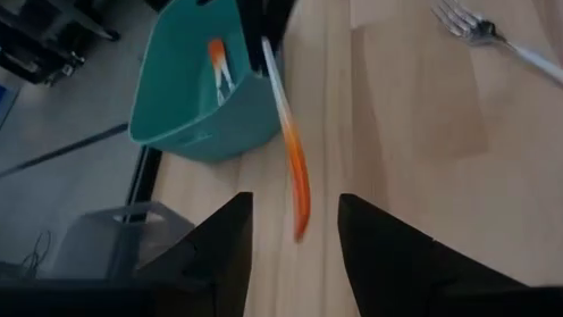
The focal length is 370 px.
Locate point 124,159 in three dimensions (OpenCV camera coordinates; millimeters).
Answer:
(-966, 7, 2221)

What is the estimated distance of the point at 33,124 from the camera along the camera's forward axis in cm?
353.7

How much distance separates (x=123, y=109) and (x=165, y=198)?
7.783ft

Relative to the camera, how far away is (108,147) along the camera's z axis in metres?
2.417

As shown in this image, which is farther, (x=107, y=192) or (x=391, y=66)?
(x=107, y=192)

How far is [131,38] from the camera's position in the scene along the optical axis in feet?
9.885

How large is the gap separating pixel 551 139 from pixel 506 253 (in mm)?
72

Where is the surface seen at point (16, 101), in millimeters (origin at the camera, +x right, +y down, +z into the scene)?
(-3159, -676, 4220)

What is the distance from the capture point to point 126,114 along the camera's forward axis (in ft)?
8.086

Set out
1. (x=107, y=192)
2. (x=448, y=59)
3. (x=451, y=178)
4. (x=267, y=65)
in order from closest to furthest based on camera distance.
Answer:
(x=267, y=65) → (x=451, y=178) → (x=448, y=59) → (x=107, y=192)

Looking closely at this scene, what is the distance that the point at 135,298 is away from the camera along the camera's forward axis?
34mm

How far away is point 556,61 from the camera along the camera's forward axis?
23.1cm

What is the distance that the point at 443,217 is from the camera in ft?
0.760

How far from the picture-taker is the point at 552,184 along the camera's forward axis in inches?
8.13

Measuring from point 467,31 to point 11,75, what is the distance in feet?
17.573

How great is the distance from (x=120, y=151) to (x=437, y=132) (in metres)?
2.317

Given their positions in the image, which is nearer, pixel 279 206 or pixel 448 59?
pixel 448 59

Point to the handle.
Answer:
[296,173]
